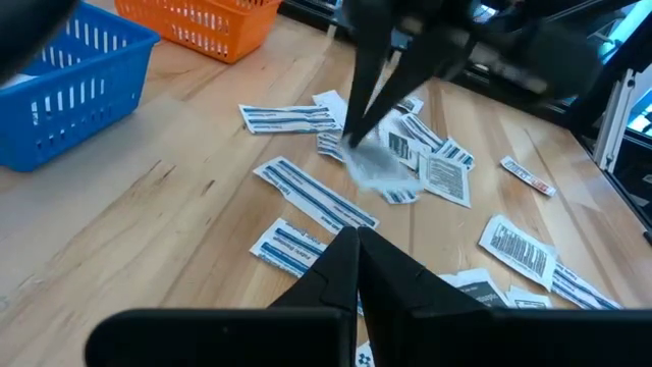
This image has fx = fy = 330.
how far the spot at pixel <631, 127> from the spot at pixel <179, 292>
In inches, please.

About 27.8 inches.

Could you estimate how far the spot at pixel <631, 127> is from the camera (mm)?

About 542 millimeters.

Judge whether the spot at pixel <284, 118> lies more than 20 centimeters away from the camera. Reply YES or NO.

YES.

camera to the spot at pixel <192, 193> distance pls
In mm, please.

About 201 millimeters.

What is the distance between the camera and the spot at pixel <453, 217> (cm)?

About 26.2 centimeters.

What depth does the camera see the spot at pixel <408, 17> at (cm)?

About 17.3 centimeters.

